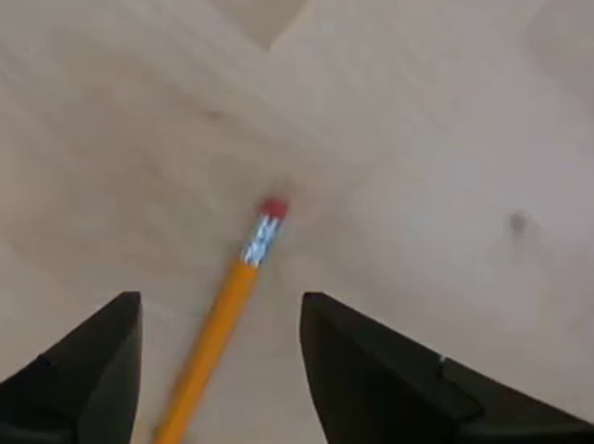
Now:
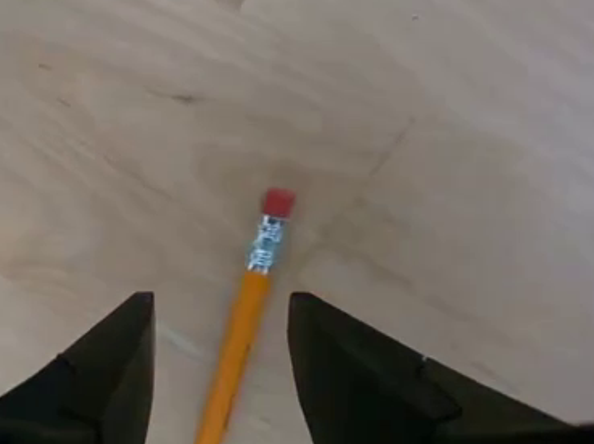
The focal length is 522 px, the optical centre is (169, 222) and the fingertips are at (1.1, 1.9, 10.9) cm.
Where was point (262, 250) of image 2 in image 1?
[256, 246]
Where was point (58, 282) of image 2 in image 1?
[64, 256]
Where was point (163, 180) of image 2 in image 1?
[179, 180]
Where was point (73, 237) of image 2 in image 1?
[86, 218]
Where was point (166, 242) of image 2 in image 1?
[171, 231]
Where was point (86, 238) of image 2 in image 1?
[98, 221]
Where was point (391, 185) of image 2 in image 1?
[362, 204]
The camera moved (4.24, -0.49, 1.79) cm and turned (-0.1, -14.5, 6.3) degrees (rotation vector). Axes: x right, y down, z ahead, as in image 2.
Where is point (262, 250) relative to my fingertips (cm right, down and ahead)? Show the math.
Match in image 1: (256, 246)
Lens distortion: small
With the camera's turn undone = (256, 246) rotated by (0.1, 14.5, -6.3) degrees = (403, 229)
Disparity in x = 403 - 262 = 141 px
Pixels from centre = 403 - 169 = 234 px
Depth = (focal length * move right - pixels from centre * move ahead) / disparity = (522 * 4.24 - 234 * 1.79) / 141 = (2213.28 - 418.86) / 141 = 1794.42 / 141 = 12.7 cm
Right of the camera = (x - centre x) * depth / focal length = (262 - 169) * 12.7 / 522 = 2.3 cm
Down from the camera = (y - centre y) * depth / focal length = (250 - 222) * 12.7 / 522 = 0.7 cm
Offset = (right, down, depth) - fingertips = (2.3, 0.7, 12.7) - (1.1, 1.9, 10.9) = (1.2, -1.2, 1.8) cm
If I closed now, would that point be between the fingertips? no
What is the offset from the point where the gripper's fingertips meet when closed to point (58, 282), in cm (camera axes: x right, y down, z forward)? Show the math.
Match in image 1: (64, 256)
Lens distortion: small
With the camera's turn undone = (64, 256) rotated by (0.1, 14.5, -6.3) degrees = (201, 258)
Disparity in x = 201 - 58 = 143 px
Pixels from centre = 201 - 169 = 32 px
Depth = (focal length * move right - pixels from centre * move ahead) / disparity = (522 * 4.24 - 32 * 1.79) / 143 = (2213.28 - 57.28) / 143 = 2156 / 143 = 15.1 cm
Right of the camera = (x - centre x) * depth / focal length = (58 - 169) * 15.1 / 522 = -3.2 cm
Down from the camera = (y - centre y) * depth / focal length = (282 - 222) * 15.1 / 522 = 1.7 cm
Offset = (right, down, depth) - fingertips = (-3.2, 1.7, 15.1) - (1.1, 1.9, 10.9) = (-4.3, -0.2, 4.2) cm
If I closed now, would that point be between the fingertips? no
